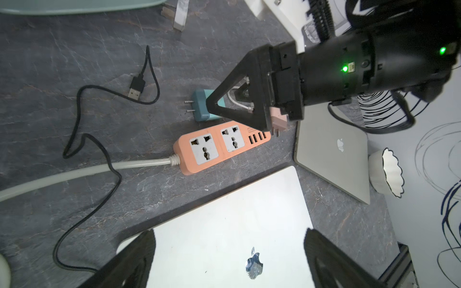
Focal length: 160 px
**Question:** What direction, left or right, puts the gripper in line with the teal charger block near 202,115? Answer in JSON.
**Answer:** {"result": "left"}

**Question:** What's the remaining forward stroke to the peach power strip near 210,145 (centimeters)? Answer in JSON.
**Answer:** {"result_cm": 13.5}

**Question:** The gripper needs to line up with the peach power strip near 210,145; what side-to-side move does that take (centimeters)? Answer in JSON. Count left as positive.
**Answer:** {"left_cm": 2.5}

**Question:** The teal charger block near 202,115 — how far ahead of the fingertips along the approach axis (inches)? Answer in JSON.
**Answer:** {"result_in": 6.4}

